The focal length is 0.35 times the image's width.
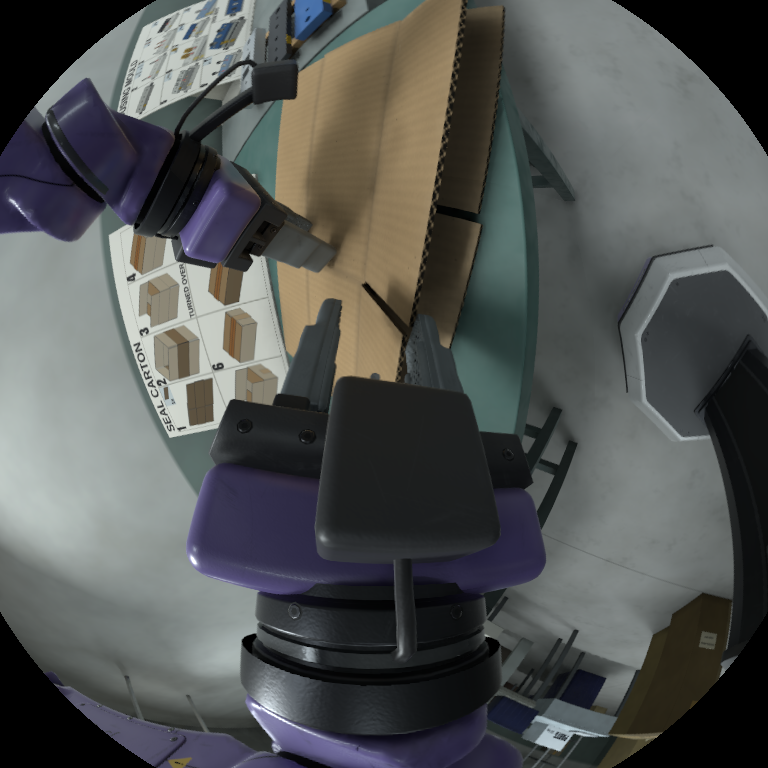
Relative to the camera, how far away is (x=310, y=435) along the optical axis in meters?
0.07

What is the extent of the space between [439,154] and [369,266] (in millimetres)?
110

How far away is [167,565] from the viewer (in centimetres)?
49.2

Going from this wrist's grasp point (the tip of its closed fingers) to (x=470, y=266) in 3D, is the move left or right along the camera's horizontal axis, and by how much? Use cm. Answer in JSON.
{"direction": "right", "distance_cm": 5.8}

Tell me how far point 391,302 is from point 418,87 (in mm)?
141

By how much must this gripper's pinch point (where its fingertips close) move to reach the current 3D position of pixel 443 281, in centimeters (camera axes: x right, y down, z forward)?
(4.5, -3.5, 1.4)

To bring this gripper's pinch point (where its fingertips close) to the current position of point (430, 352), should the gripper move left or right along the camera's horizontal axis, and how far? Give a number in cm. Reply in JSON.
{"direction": "right", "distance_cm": 2.6}

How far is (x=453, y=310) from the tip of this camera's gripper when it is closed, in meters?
0.06

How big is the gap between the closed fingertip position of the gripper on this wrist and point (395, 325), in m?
0.02

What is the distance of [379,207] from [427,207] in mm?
66

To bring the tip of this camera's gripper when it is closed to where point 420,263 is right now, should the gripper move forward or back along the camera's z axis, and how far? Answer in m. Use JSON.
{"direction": "back", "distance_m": 0.027}

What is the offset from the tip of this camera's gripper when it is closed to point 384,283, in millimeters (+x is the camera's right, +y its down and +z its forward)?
(5, -34, 18)

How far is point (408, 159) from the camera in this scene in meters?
0.11

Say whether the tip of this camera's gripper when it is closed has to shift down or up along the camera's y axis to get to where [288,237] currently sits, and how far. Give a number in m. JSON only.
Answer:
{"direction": "up", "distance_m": 0.072}

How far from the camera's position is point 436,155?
0.09 m

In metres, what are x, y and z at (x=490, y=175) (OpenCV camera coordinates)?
(0.062, -0.122, 0.116)

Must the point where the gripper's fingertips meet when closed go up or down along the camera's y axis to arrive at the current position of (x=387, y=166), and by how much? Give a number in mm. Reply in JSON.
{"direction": "up", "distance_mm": 109}

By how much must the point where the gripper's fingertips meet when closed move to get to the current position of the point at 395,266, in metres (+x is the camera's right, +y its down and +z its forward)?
(0.012, -0.038, -0.001)

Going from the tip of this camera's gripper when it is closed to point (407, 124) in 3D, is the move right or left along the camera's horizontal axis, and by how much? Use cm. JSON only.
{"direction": "right", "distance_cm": 1.8}

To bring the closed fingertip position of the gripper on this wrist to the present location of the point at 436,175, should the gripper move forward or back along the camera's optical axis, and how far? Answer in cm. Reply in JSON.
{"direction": "back", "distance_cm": 5.7}
